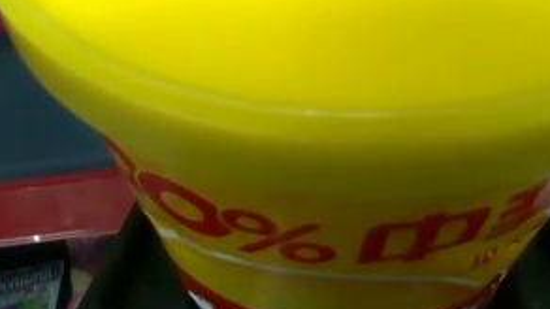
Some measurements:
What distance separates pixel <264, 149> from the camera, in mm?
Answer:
42 millimeters
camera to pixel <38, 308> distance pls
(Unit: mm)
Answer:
754 millimeters
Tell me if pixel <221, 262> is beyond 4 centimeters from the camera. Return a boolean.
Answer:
true
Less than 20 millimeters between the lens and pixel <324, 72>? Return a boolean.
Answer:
false
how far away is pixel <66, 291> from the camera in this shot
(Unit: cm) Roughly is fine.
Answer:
77 centimeters
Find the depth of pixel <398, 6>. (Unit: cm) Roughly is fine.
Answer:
5 centimeters
